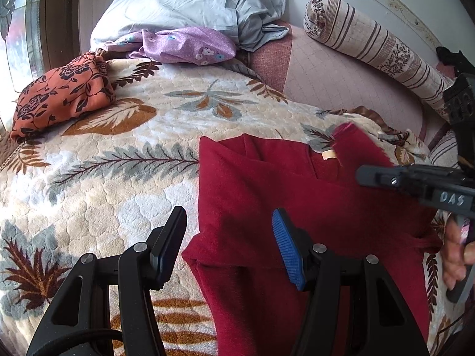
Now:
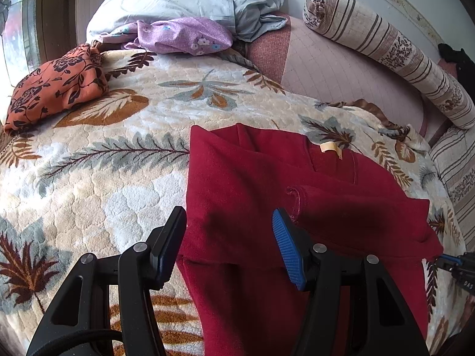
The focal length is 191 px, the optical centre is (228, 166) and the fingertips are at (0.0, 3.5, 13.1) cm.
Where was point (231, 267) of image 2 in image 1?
[241, 269]
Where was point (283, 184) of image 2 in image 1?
[287, 191]
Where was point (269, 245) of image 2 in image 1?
[272, 247]
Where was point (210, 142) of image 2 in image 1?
[219, 152]
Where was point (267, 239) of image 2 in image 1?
[271, 241]
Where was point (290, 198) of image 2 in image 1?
[294, 204]
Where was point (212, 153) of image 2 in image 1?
[221, 163]
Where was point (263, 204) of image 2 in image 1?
[268, 210]
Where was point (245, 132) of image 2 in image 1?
[251, 142]
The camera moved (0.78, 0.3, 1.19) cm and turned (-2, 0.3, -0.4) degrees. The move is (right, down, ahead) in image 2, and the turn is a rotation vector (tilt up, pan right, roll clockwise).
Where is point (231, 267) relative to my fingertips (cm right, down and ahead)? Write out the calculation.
Same point in image 1: (241, 269)
Lens distortion: too large to triangulate
Depth by eye ≈ 13.9 cm
Right of the camera ≈ 0.3 cm
Down from the camera ≈ 8.1 cm
From the fingertips = (right, down, depth) - fingertips = (0.3, 8.1, 13.9) - (0.0, 3.5, 13.1) = (0.3, 4.6, 0.8) cm
Between the fingers? no
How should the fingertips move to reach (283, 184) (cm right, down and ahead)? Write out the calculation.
Same point in image 1: (287, 191)
Lens distortion: small
Without the rotation = (287, 191) rotated by (2, -0.3, 0.4) degrees = (286, 185)
Disparity in x = 286 - 283 = 3 px, too small to triangulate
Depth by eye ≈ 20.3 cm
Right of the camera ≈ 6.0 cm
Down from the camera ≈ 2.0 cm
From the fingertips = (right, down, depth) - fingertips = (6.0, 2.0, 20.3) - (0.0, 3.5, 13.1) = (6.0, -1.5, 7.2) cm
Between the fingers? no
